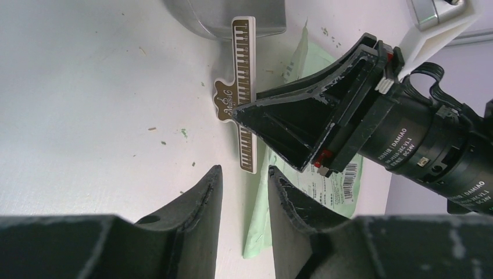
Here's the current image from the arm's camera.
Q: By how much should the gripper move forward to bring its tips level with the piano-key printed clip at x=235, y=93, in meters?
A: 0.10 m
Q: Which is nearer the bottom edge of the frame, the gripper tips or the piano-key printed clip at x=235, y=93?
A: the gripper tips
